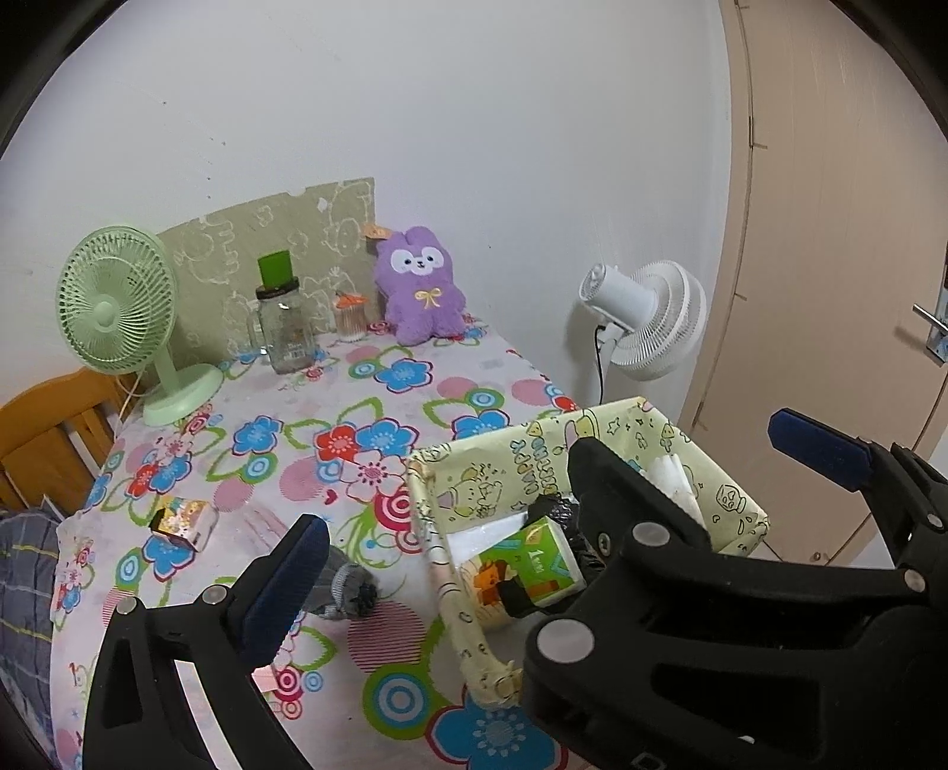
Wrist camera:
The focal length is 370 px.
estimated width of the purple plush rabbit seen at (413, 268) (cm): 11.8
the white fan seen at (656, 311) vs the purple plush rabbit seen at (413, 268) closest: purple plush rabbit
